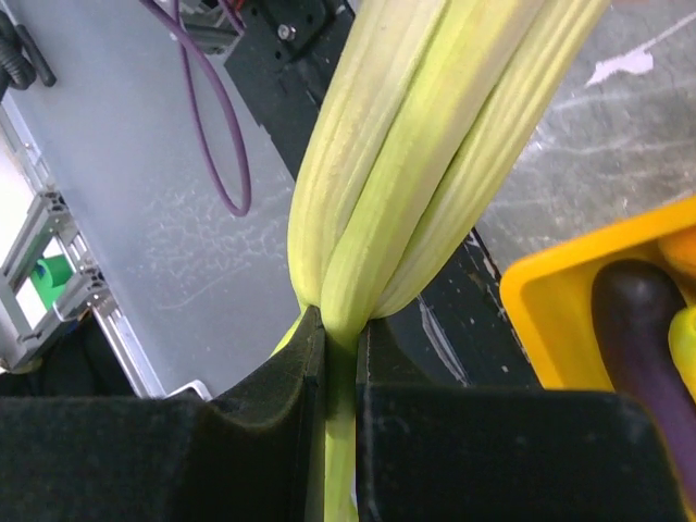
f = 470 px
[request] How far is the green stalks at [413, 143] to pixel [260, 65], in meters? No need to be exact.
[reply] 0.32 m.
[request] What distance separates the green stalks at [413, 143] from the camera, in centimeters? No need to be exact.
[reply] 11 cm.
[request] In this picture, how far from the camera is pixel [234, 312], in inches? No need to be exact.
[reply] 20 in.
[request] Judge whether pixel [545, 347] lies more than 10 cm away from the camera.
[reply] Yes.
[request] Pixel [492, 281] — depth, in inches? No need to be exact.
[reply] 13 in.
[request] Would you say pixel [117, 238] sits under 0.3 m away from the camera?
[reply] No.
